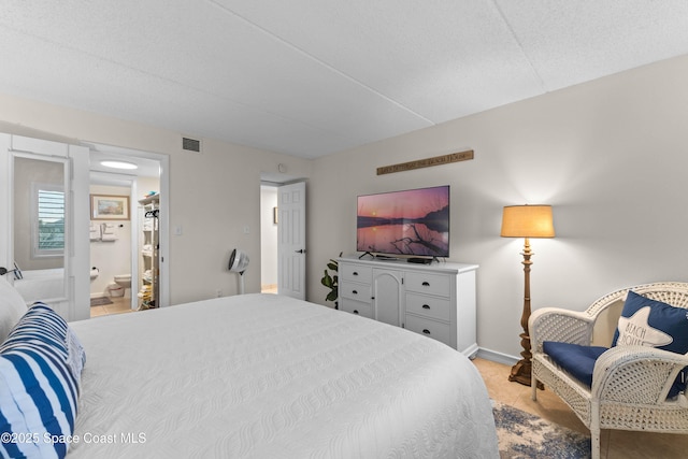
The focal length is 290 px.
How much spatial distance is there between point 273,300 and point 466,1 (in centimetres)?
227

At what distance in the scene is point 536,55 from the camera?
198cm

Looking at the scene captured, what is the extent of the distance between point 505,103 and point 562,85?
442 mm

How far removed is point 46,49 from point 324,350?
2.57 metres

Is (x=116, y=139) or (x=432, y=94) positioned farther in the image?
(x=116, y=139)

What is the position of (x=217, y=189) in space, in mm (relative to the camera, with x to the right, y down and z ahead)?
(-1626, -512, 3740)

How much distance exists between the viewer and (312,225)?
4734 mm

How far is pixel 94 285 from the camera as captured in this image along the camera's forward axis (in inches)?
205

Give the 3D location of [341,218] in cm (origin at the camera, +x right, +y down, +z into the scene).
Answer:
(-4, -16, 428)

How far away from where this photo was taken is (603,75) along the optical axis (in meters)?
2.22

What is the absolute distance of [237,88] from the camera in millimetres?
2396

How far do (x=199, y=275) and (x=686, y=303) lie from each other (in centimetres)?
428

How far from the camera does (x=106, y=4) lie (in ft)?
4.96

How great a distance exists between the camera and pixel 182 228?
344 centimetres

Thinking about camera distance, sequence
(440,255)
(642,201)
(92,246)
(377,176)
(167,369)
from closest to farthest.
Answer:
(167,369), (642,201), (440,255), (377,176), (92,246)

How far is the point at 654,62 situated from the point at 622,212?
41.9 inches

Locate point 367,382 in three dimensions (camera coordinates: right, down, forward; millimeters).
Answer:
(87, 575, 1095)

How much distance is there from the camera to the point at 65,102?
265 cm

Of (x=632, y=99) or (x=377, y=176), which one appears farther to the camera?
(x=377, y=176)

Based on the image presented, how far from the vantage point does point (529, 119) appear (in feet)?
8.55

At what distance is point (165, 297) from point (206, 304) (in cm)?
149

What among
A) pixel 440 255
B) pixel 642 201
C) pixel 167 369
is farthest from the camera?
pixel 440 255

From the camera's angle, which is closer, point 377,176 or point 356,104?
point 356,104
